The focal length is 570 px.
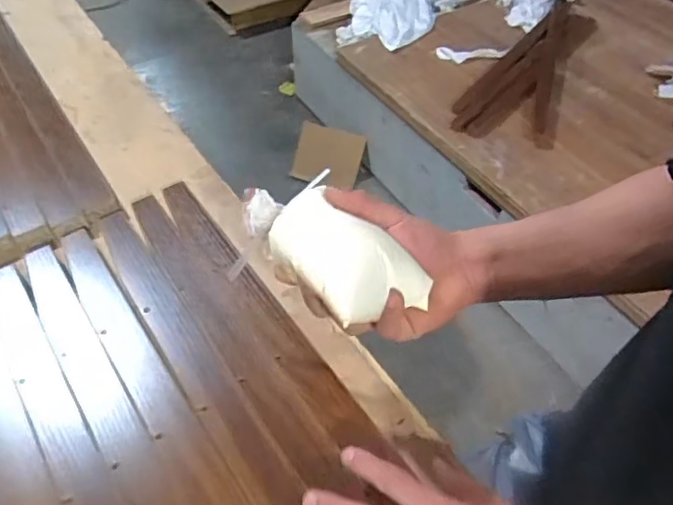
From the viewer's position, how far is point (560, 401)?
1.481 meters

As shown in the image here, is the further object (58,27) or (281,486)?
(58,27)

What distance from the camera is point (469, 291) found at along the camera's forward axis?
17.48 inches

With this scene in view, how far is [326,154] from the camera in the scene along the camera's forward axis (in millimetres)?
1829

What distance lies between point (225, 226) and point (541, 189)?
3.198 ft

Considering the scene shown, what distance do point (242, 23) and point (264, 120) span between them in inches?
26.99

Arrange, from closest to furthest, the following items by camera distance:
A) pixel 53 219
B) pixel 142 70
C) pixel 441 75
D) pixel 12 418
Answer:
1. pixel 12 418
2. pixel 53 219
3. pixel 441 75
4. pixel 142 70

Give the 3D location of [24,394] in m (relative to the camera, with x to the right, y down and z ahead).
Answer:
(-0.277, 0.126, 0.505)

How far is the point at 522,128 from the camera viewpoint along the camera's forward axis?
1.531 m

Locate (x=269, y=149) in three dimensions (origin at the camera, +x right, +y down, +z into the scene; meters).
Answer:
(-0.251, -0.385, 2.124)

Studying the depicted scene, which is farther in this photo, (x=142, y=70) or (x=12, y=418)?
(x=142, y=70)

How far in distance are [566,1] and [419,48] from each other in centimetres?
60.2

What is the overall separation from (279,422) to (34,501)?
0.651 ft

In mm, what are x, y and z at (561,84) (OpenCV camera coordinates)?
(658, -493, 1665)

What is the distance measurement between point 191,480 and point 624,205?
1.306ft

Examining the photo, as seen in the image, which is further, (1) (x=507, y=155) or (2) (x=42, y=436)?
(1) (x=507, y=155)

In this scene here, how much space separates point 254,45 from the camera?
2.567 m

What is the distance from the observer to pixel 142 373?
51.5 centimetres

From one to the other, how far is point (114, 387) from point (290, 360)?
15.6 centimetres

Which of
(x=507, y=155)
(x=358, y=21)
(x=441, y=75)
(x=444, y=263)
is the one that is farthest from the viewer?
(x=358, y=21)

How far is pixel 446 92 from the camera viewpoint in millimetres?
1658

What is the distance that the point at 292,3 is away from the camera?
2.699 m

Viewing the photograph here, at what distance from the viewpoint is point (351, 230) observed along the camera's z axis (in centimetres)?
41.2
